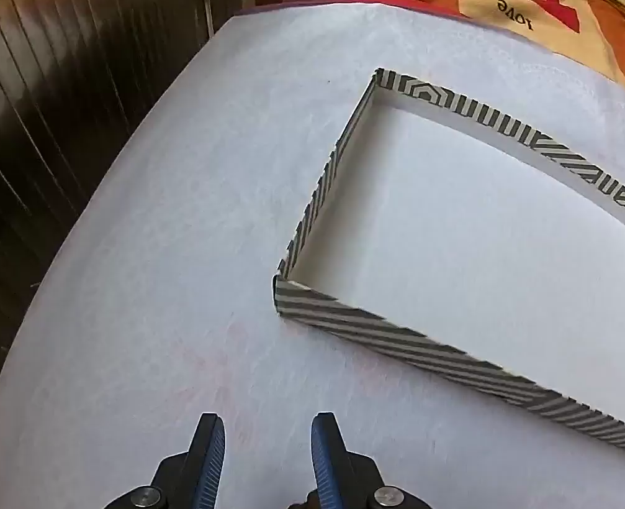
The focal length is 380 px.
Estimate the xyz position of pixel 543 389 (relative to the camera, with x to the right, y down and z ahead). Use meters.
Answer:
(0.114, 0.058, 0.151)

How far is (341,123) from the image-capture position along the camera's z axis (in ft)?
0.970

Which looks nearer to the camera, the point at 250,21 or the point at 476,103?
the point at 476,103

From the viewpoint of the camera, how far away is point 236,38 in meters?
0.360

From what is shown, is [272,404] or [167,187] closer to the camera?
[272,404]

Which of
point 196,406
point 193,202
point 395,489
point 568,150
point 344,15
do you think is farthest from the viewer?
point 344,15

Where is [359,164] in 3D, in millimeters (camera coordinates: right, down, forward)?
(34, -65, 266)

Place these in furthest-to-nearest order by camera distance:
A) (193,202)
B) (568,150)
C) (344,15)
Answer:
(344,15), (568,150), (193,202)

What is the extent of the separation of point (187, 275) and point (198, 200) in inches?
2.23

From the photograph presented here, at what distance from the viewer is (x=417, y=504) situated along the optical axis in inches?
2.68

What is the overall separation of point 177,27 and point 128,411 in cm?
50.7

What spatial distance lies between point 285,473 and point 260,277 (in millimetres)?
105

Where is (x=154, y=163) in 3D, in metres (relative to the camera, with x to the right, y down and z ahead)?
(-0.111, -0.070, 0.254)

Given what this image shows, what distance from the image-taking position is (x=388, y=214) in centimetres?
24.4

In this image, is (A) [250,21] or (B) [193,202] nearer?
(B) [193,202]

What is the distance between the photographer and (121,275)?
20.1cm

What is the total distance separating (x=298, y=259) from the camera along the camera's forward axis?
0.208 m

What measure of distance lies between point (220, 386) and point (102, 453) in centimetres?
7.0

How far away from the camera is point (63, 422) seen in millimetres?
150

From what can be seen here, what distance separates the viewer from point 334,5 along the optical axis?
1.185ft

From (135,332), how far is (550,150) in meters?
0.346

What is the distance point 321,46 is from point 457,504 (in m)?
0.389

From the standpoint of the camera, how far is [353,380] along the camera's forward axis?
0.595 feet
